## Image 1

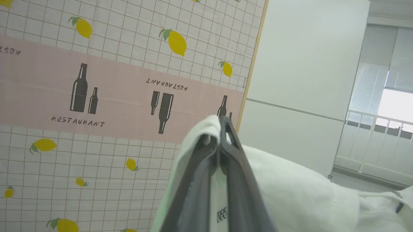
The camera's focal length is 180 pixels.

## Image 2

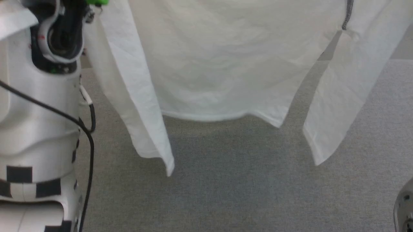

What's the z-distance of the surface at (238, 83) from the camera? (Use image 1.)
~88.7 cm
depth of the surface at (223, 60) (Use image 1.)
~84.3 cm
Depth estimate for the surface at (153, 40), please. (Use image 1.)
~73.2 cm
